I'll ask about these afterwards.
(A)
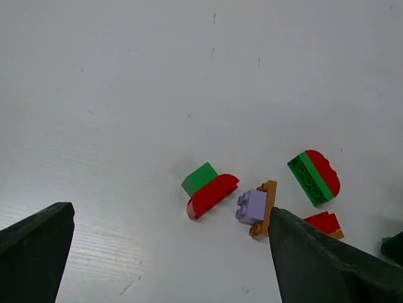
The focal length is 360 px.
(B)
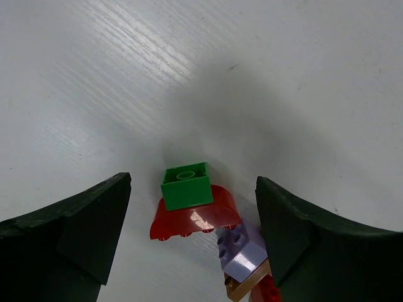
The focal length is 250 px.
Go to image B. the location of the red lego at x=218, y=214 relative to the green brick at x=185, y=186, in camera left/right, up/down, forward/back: 2 centimetres right, 2 centimetres down and 1 centimetre forward
